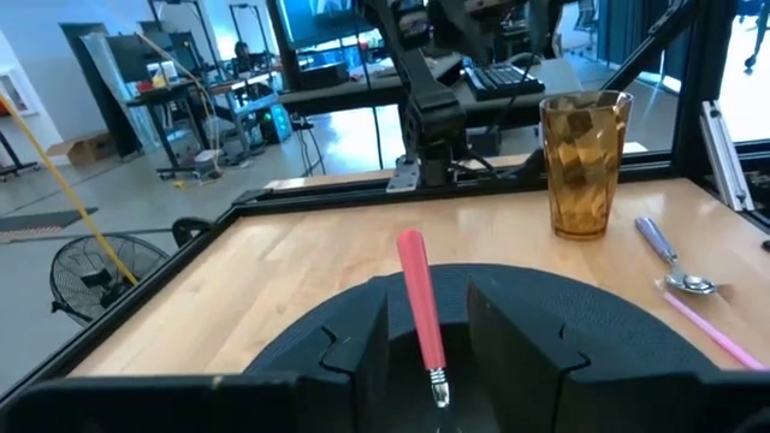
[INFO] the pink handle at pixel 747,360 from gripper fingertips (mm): 317
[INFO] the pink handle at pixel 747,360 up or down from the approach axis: down
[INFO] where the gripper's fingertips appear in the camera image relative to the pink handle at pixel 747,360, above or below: above
